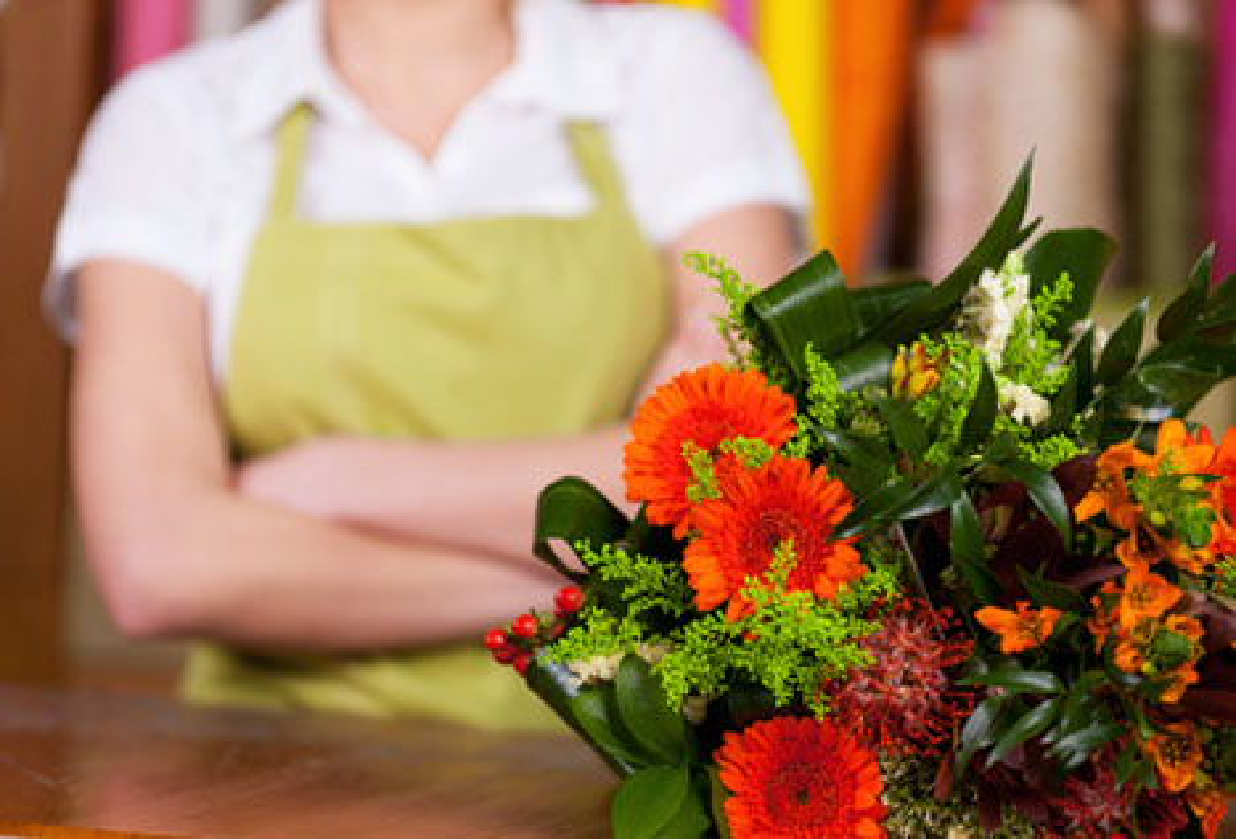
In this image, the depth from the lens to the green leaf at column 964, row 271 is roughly 0.97 meters.
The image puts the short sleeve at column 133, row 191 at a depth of 1.45 meters.
